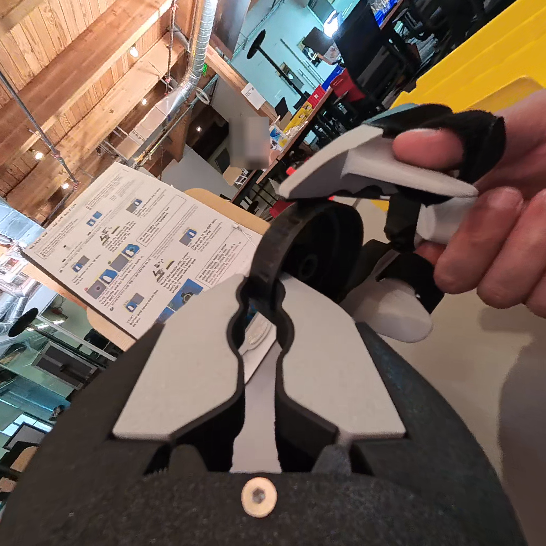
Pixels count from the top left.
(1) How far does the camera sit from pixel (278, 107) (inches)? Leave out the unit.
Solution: 186.4
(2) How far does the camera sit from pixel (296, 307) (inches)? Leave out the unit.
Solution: 4.0
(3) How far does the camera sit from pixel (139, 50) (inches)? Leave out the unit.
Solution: 193.7
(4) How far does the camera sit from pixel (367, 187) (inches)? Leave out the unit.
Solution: 5.5
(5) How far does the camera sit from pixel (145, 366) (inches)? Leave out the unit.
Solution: 3.0
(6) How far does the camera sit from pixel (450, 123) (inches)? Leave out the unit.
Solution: 4.7
